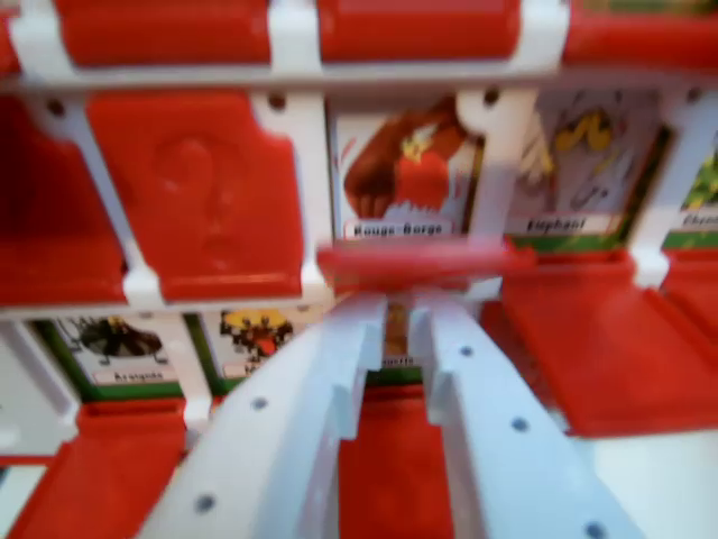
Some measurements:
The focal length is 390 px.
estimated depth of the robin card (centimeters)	6.8
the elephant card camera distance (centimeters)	6.9
